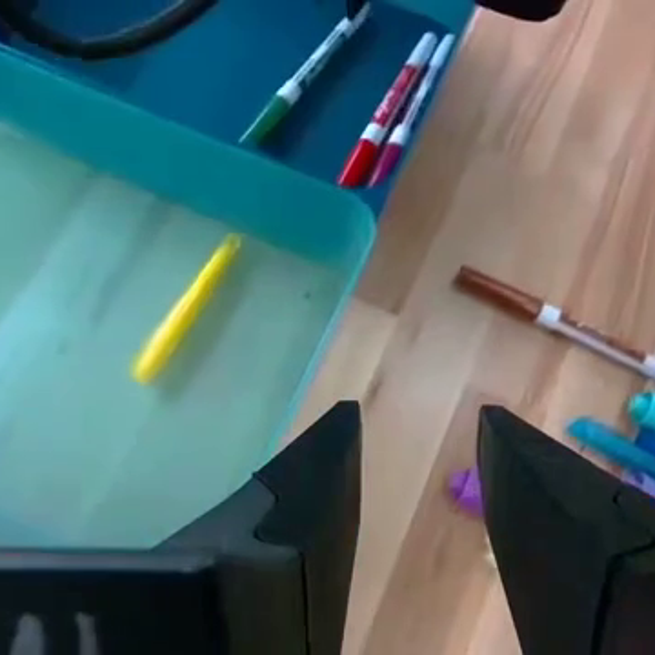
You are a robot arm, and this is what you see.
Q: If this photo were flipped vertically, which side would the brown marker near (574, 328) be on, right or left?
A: Right
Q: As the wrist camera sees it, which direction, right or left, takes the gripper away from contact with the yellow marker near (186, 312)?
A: Right
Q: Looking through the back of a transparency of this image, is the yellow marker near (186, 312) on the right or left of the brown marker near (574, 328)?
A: Right
